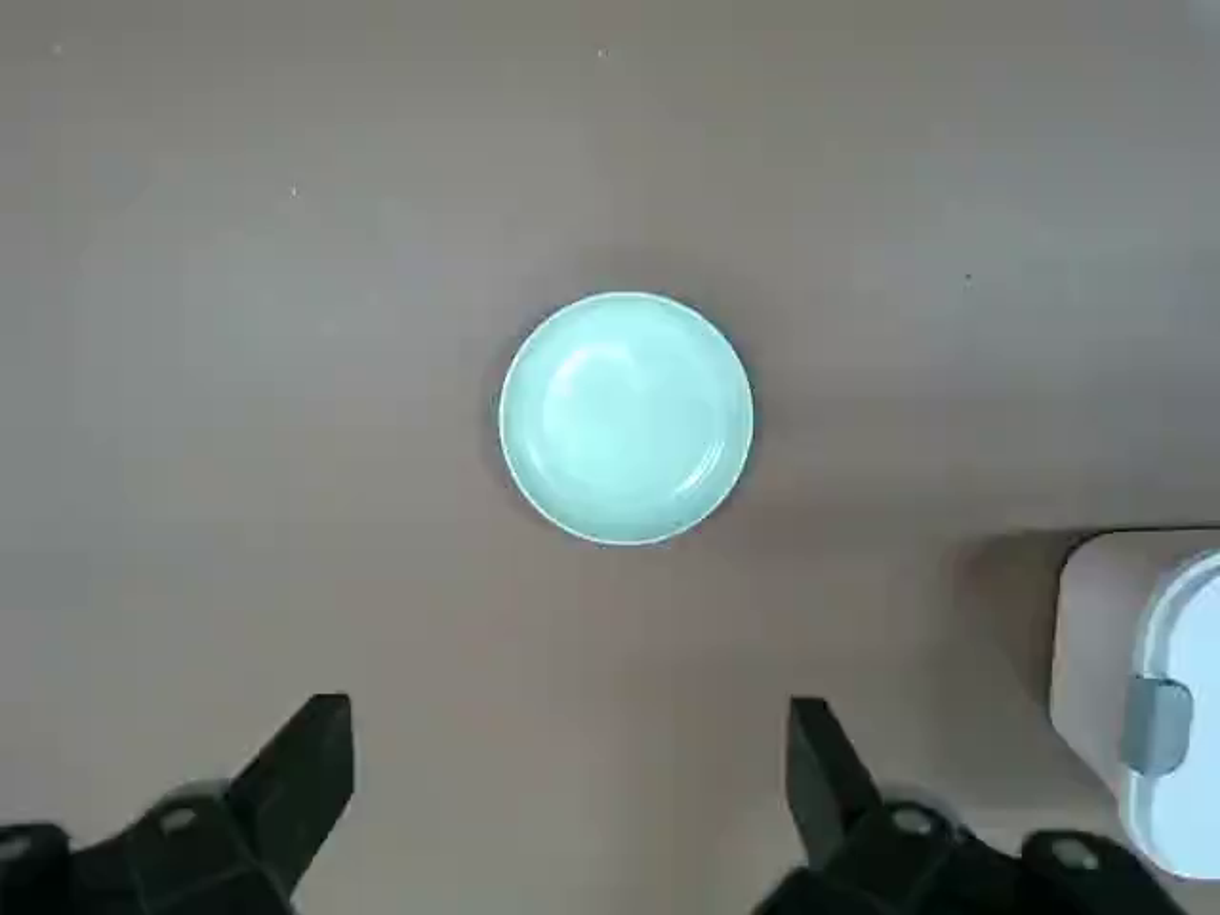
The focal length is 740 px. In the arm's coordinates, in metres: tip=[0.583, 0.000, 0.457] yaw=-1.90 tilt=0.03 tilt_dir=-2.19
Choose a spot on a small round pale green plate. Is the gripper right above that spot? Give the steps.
Small round pale green plate: at (624, 399)
Where the gripper would land: (598, 457)
Offset right in the picture ~ 0.021 m
Offset up in the picture ~ 0.046 m
Picture right, in the arm's axes = (cos(yaw), sin(yaw)) = (cos(-1.90), sin(-1.90)) = (-0.323, -0.946)
Picture up, in the arm's axes = (-sin(yaw), cos(yaw)) = (0.946, -0.323)
Move = offset right * picture right + offset up * picture up = 0.021 * (-0.323, -0.946) + 0.046 * (0.946, -0.323) = (0.037, -0.035) m
New position = tip + move = (0.583, 0.000) + (0.037, -0.035) = (0.620, -0.035) m
Distance to move = sqrt(0.037**2 + (-0.035)**2) = 0.051 m
Lined up (within 0.02 m)? 0.051 >= 0.02, so no
